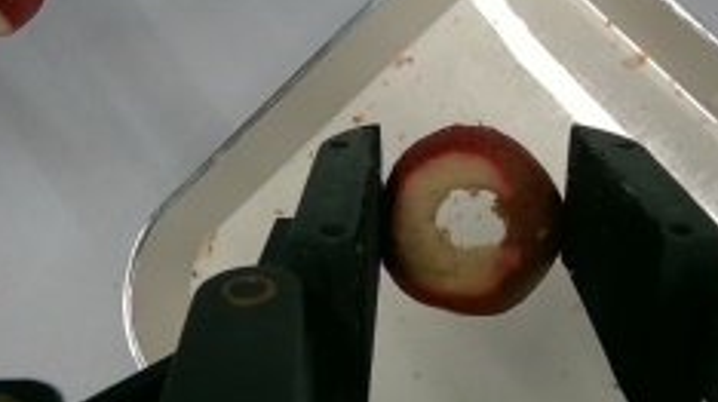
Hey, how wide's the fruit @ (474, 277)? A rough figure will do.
about 22 millimetres
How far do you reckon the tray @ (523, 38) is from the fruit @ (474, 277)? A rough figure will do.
about 98 millimetres
